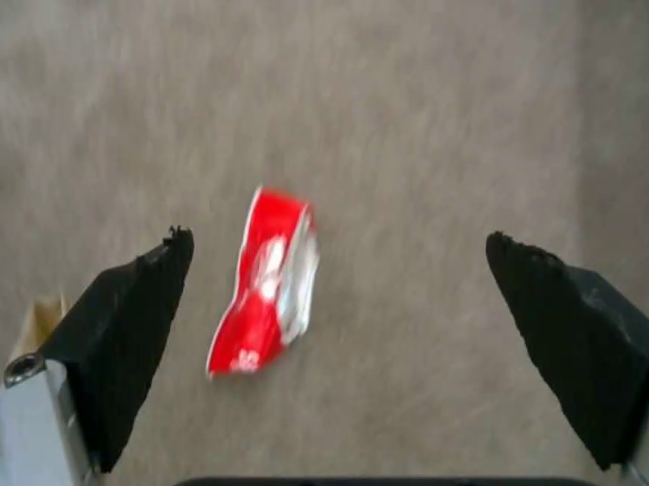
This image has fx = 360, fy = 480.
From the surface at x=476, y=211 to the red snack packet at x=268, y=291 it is 279 mm.
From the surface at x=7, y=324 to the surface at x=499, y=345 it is 512 mm.
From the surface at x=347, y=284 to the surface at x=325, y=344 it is 58 mm.
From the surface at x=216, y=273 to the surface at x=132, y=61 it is 272 mm.
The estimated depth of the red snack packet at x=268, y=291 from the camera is 345 mm.
